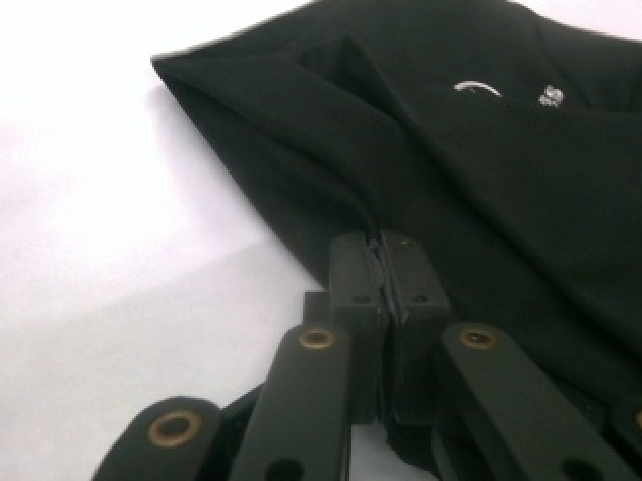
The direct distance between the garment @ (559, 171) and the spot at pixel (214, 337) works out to 12 cm.
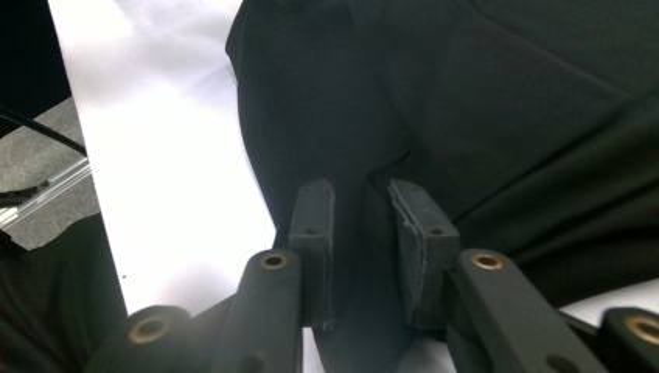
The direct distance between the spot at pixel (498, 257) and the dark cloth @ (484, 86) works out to 10 cm.
